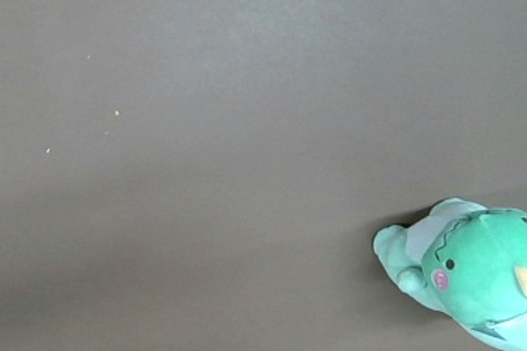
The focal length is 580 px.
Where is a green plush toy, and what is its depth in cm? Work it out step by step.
Pixel: (472, 261)
Opposite edges: (451, 316), (516, 211)
Span in pixels = √((516 - 451)² + (316 - 211)²) = 123 px
Actual span ≈ 9.7 cm
Distance from the camera = focal length × actual span / span in pixels = 580 × 9.7 / 123 = 45.7 cm
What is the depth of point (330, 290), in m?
0.610
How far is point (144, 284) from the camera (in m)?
0.614
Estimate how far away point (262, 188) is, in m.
0.598
